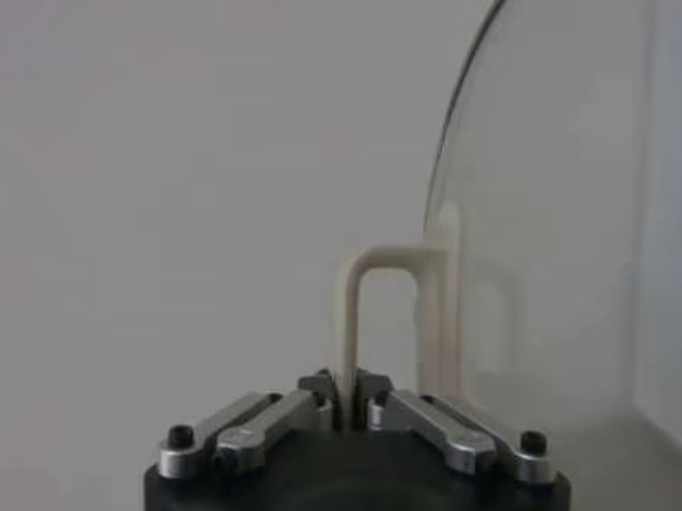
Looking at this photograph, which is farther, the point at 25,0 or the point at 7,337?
the point at 7,337

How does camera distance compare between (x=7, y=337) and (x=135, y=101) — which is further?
(x=7, y=337)

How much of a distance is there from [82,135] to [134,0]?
16.2 cm

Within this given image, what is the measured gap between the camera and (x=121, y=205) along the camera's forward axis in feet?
2.022

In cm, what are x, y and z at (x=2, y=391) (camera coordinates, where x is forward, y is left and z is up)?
(66.3, 43.1, -17.3)

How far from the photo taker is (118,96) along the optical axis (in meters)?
0.594

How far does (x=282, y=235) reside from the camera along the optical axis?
607mm

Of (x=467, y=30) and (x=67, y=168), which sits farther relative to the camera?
(x=67, y=168)

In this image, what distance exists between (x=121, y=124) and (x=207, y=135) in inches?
4.04

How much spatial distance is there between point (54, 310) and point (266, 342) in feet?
0.873

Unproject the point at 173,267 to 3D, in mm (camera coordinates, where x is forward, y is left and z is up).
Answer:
(624, 198, -14)

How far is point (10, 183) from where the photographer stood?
61.7cm

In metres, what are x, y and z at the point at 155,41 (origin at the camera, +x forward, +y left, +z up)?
(0.581, 0.206, 0.237)

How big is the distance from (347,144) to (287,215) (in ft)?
0.341

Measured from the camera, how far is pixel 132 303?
635 mm

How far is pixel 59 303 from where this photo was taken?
2.104 ft

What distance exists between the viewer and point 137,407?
65.8 cm

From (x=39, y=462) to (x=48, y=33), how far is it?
20.96 inches

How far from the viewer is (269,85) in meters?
0.580

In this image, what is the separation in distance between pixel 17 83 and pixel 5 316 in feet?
0.922

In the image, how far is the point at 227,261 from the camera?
61.8 cm
